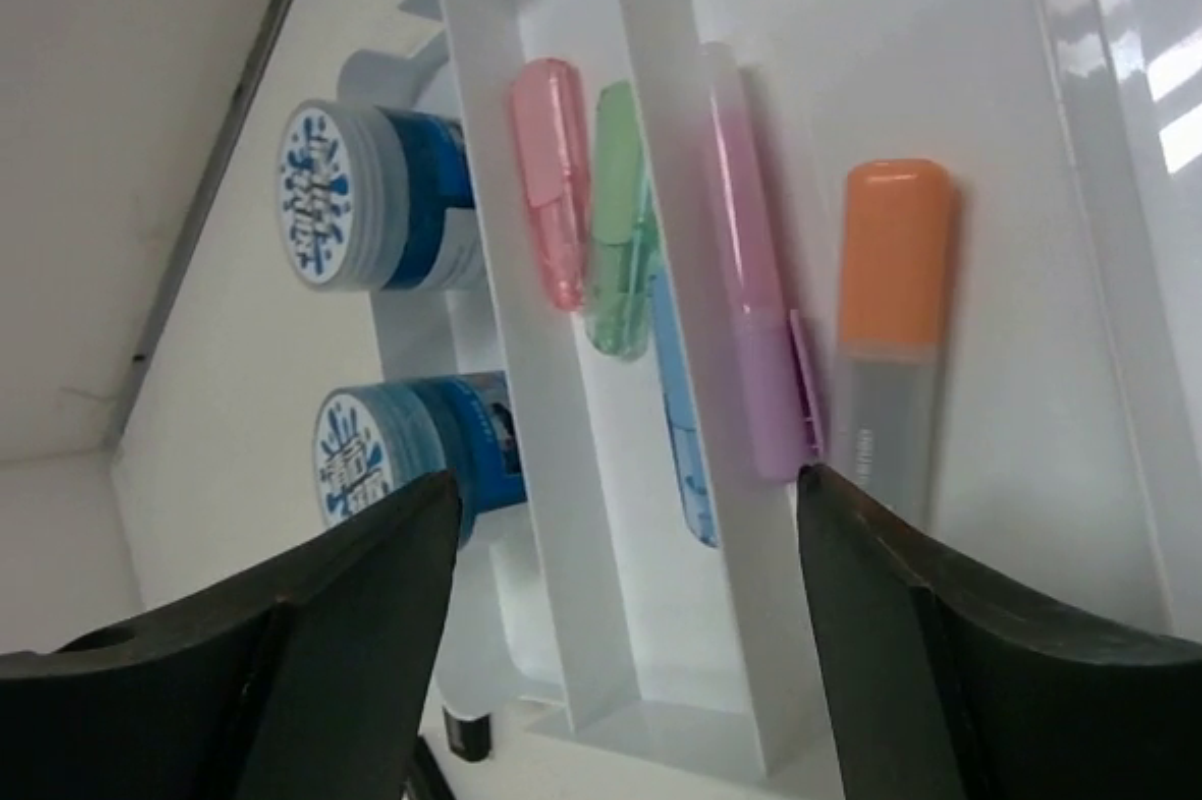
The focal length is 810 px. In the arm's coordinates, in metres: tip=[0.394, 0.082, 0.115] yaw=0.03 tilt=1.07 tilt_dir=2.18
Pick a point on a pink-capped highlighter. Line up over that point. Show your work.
Pink-capped highlighter: at (544, 100)
Where the gripper would land: (851, 443)
Error right in the image ≈ -0.112 m
Error up in the image ≈ 0.107 m
Image right, in the arm's axes = (cos(yaw), sin(yaw)) = (cos(0.03), sin(0.03)) = (1.000, 0.030)
Image up, in the arm's axes = (-sin(yaw), cos(yaw)) = (-0.030, 1.000)
Move = error right · image right + error up · image up = -0.112 · (1.000, 0.030) + 0.107 · (-0.030, 1.000) = (-0.115, 0.104) m
Target = tip + move = (0.394, 0.082) + (-0.115, 0.104) = (0.279, 0.186) m
Distance to move = √((-0.115)² + 0.104²) = 0.155 m
Lined up before the move (within 0.02 m)? 0.155 ≥ 0.02, so no
